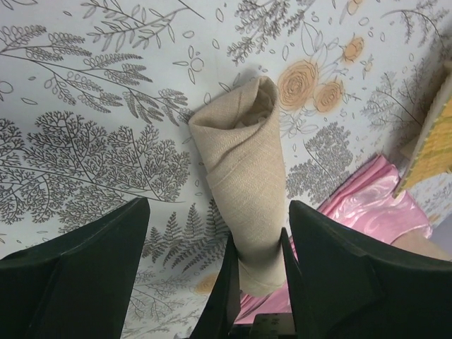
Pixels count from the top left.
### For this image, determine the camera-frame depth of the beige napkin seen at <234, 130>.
17.7cm.

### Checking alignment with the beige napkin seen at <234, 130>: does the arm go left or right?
Right.

